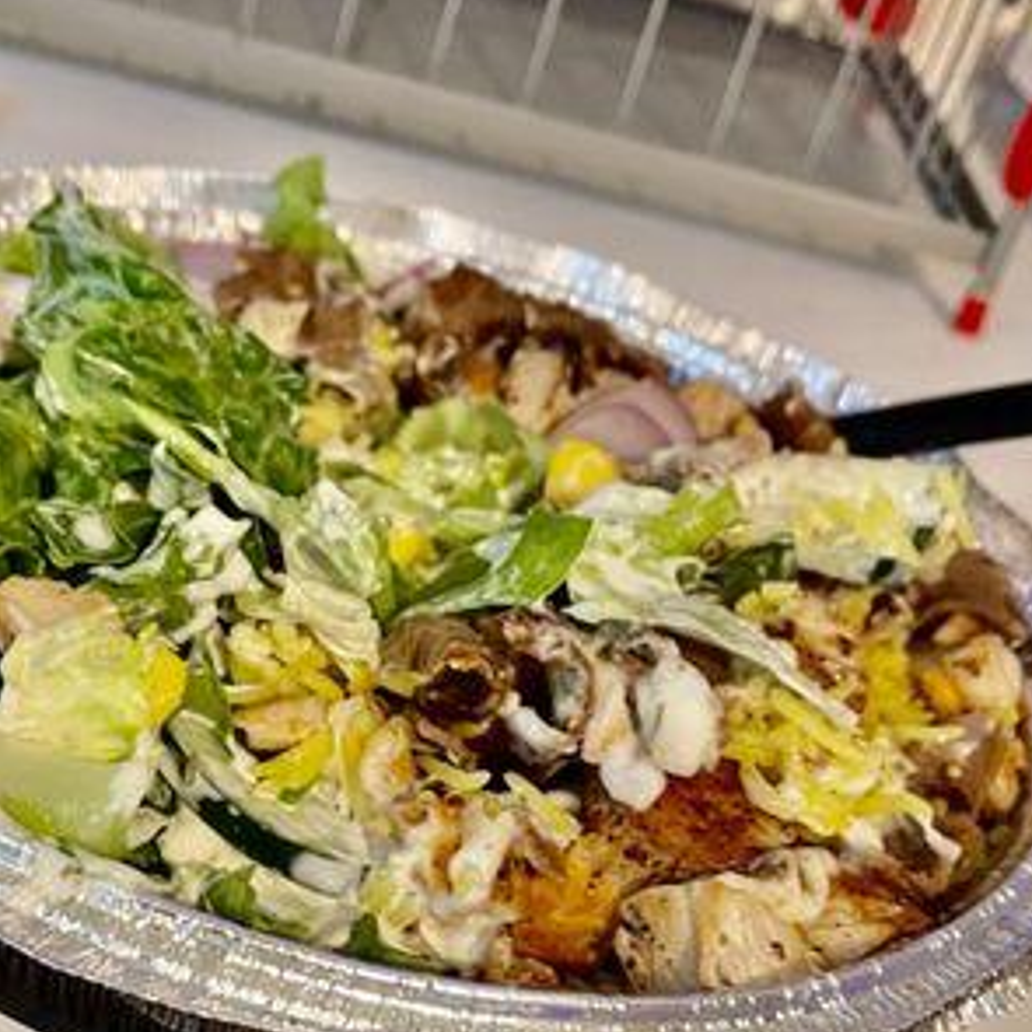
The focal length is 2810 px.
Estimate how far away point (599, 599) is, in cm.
42.5
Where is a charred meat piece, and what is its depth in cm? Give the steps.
Position in the image: (498, 330)
Endpoints: (404, 323), (662, 365)
Size in pixels = sqrt((662 - 404)**2 + (365 - 323)**2) = 261 px
Real size ~ 4.6 cm
Depth = focal length * real size / size in pixels = 2810 * 4.6 / 261 = 49.5 cm
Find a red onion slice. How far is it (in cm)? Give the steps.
Position in the image: (631, 421)
Endpoints: (557, 425), (690, 421)
Size in pixels = sqrt((690 - 557)**2 + (425 - 421)**2) = 133 px
Real size ~ 2.3 cm
Depth = focal length * real size / size in pixels = 2810 * 2.3 / 133 = 48.6 cm
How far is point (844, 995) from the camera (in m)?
0.383
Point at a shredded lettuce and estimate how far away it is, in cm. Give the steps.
Position in the image: (676, 610)
Endpoints: (582, 554), (851, 715)
Size in pixels = sqrt((851 - 582)**2 + (715 - 554)**2) = 313 px
Real size ~ 4.8 cm
Depth = focal length * real size / size in pixels = 2810 * 4.8 / 313 = 43.1 cm
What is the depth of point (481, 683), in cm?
40.5
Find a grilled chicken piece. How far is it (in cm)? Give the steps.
Position in the image: (757, 925)
Endpoints: (617, 946), (918, 907)
Size in pixels = sqrt((918 - 617)**2 + (946 - 907)**2) = 304 px
Real size ~ 4.2 cm
Depth = focal length * real size / size in pixels = 2810 * 4.2 / 304 = 38.8 cm
